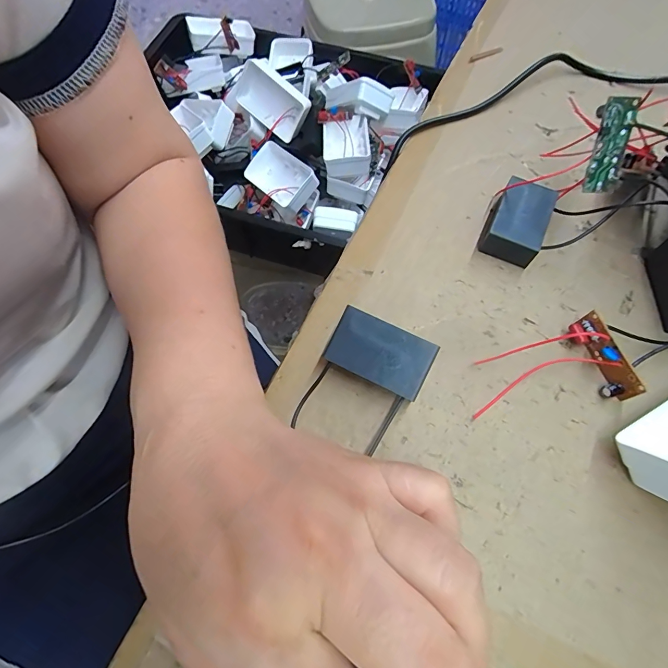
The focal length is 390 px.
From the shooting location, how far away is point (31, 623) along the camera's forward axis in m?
0.320

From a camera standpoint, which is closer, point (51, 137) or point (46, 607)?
point (51, 137)

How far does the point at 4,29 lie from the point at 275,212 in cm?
37.2

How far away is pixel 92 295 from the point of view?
0.270 metres

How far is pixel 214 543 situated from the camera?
10.6 centimetres

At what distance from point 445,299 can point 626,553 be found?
0.138 m

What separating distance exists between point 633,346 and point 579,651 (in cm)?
14.2

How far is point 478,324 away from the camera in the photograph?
8.42 inches

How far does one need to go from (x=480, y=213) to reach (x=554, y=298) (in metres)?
0.068

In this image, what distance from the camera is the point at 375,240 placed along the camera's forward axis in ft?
0.773

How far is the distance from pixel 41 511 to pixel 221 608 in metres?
0.315

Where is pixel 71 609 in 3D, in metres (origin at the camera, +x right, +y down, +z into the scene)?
(-0.219, 0.230, 0.328)

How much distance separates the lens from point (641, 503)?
0.175 meters

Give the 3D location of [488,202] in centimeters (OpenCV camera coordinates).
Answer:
(9.7, -8.2, 24.7)

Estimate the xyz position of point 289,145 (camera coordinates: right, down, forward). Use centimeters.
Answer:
(-5.8, -24.8, 51.7)

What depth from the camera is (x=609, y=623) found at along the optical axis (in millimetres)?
158

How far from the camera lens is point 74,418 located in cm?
27.9

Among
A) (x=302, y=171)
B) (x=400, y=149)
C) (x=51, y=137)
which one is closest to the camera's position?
(x=51, y=137)

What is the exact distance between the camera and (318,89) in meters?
0.581

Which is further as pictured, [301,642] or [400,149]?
[400,149]

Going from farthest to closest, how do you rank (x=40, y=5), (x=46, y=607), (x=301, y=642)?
(x=46, y=607), (x=40, y=5), (x=301, y=642)

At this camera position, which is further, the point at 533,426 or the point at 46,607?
the point at 46,607

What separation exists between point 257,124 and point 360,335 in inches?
17.79
